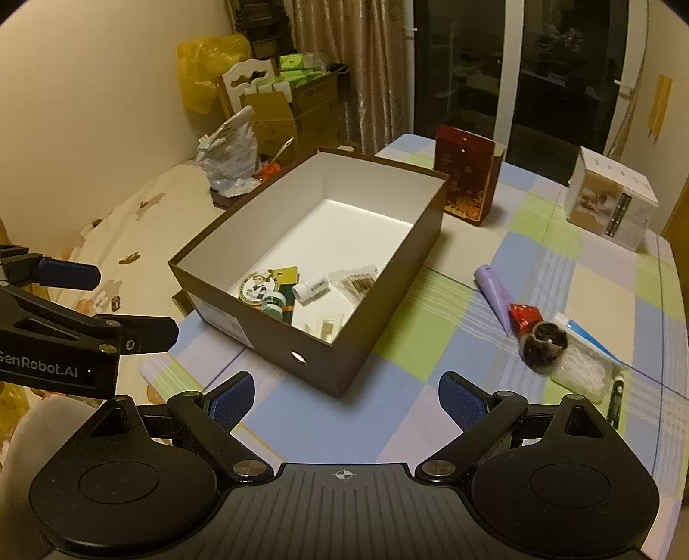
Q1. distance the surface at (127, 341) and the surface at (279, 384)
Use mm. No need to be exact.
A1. approx. 267 millimetres

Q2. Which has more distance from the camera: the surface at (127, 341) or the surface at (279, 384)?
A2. the surface at (279, 384)

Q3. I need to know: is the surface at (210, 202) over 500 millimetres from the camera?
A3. yes

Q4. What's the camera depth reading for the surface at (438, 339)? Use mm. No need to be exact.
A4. approx. 393 millimetres

